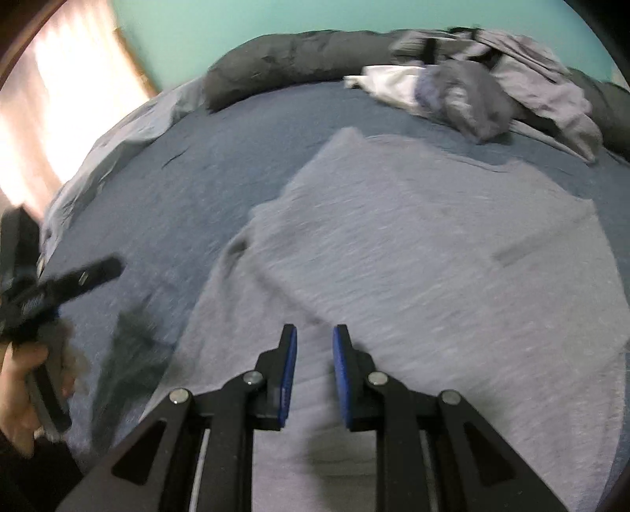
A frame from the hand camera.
### What is the Euclidean distance between the garment at (x=433, y=256) and the spot at pixel (x=161, y=405)?
The distance is about 215 mm.

### How far off is the garment at (x=433, y=256) from whoever took this picture?
It's roughly 195 mm from the lens.

### Camera-to-spot at pixel (x=141, y=303) range?
The camera is 259 mm from the spot at pixel (x=141, y=303).

### Tell me the distance from the viewpoint to the spot at pixel (x=161, y=405).
I'd estimate 58 mm.

### What's the difference between how far the spot at pixel (x=482, y=227) is and how far the spot at pixel (x=327, y=395) is from the camera?
About 41 mm.

### What's the camera depth reading for the spot at pixel (x=151, y=331)?
232 mm.

### If you measured from the camera, would the spot at pixel (x=369, y=466) or the spot at pixel (x=327, y=239) be closer?
It looks like the spot at pixel (x=369, y=466) is nearer.

